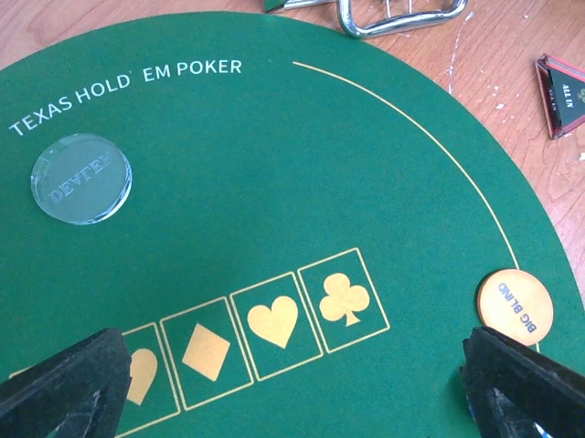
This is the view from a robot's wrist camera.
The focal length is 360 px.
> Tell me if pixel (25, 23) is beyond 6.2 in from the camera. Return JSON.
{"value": true}
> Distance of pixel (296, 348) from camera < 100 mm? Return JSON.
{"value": false}
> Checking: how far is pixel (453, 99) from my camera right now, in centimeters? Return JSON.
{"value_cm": 26.5}
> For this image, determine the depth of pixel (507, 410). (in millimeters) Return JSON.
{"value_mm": 80}
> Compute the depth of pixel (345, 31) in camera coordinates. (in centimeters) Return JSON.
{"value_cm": 26.7}
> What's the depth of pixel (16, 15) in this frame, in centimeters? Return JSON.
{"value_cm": 26.5}
